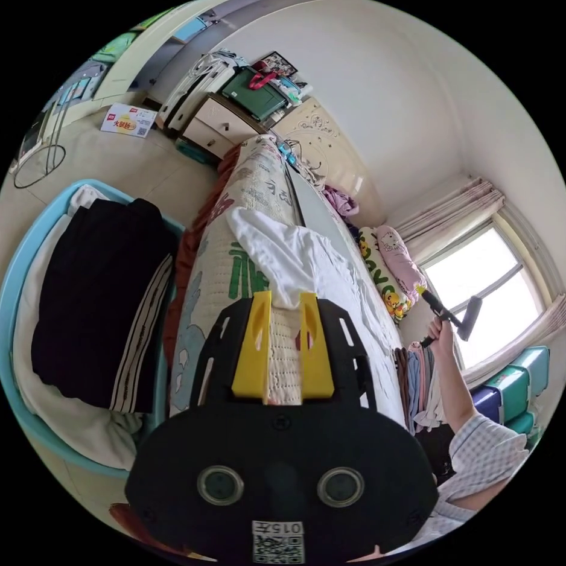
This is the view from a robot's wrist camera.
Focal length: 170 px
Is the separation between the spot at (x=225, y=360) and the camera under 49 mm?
No

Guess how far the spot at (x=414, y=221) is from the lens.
197.4 cm

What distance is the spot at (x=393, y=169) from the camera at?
180.1 cm

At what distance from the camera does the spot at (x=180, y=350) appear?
17.3 cm

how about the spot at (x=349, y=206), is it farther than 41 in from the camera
Yes

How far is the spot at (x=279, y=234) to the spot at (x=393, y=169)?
264.3 cm

